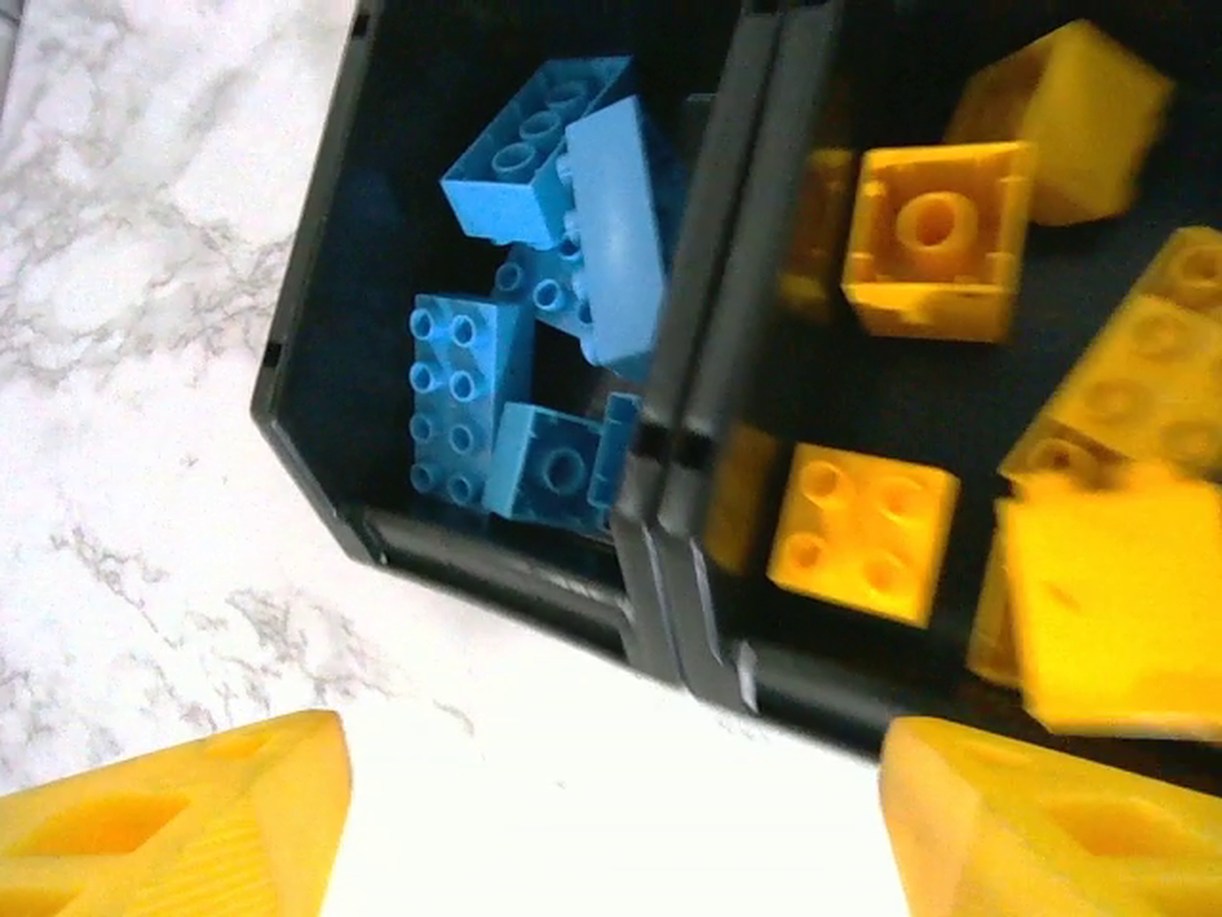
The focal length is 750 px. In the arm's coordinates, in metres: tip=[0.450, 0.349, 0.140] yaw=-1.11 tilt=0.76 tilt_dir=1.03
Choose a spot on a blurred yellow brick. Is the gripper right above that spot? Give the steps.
Blurred yellow brick: at (1117, 612)
Where the gripper would land: (782, 694)
Error right in the image ≈ 0.061 m
Error up in the image ≈ 0.017 m
Image right, in the arm's axes = (cos(yaw), sin(yaw)) = (cos(-1.11), sin(-1.11)) = (0.445, -0.896)
Image up, in the arm's axes = (-sin(yaw), cos(yaw)) = (0.896, 0.445)
Move = error right × image right + error up × image up = 0.061 × (0.445, -0.896) + 0.017 × (0.896, 0.445) = (0.042, -0.047) m
Target = tip + move = (0.450, 0.349) + (0.042, -0.047) = (0.492, 0.302) m
Distance to move = √(0.042² + (-0.047)²) = 0.063 m
Lined up (within 0.02 m)? 0.063 ≥ 0.02, so no
